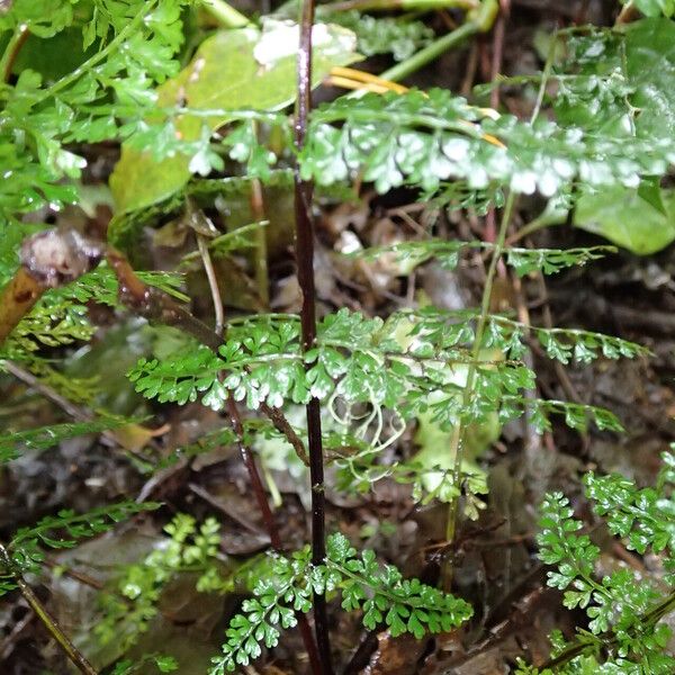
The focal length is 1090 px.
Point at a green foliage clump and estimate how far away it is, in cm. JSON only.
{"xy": [353, 591], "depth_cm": 35.2}
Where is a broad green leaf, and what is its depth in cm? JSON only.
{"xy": [223, 89], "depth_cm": 46.5}
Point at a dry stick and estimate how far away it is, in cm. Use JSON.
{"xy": [234, 406], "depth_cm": 39.0}
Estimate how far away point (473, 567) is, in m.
0.450
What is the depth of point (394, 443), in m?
0.512
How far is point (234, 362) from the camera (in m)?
0.320
